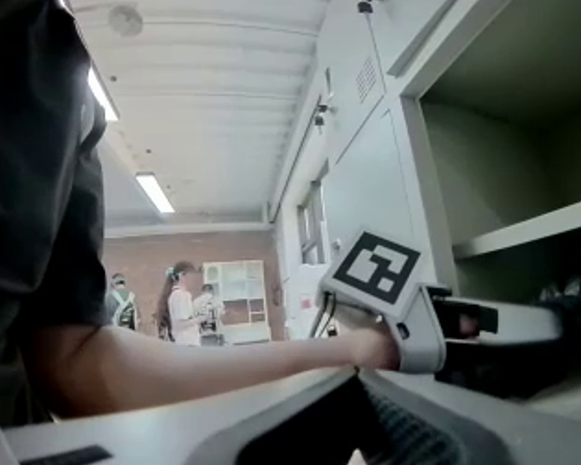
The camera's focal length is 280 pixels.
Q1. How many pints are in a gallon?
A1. 8 pints

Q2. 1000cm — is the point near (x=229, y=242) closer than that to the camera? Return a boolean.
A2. true

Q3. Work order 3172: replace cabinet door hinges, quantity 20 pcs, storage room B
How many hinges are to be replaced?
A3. The work order calls for 20 hinges.

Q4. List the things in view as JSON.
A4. ["person's arm", "dark sleeve", "black and white square marker", "gripper", "lockers", "open shelf", "ceiling lights", "window", "brick wall", "white shelving unit", "people in the background"]

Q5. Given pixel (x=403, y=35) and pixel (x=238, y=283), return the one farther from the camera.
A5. pixel (x=238, y=283)

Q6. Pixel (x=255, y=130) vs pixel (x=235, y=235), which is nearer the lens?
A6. pixel (x=255, y=130)

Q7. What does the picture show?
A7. A person's arm reaches toward an open pale cabinet with a device bearing a black and white marker, while other people stand near a brick wall in the background.

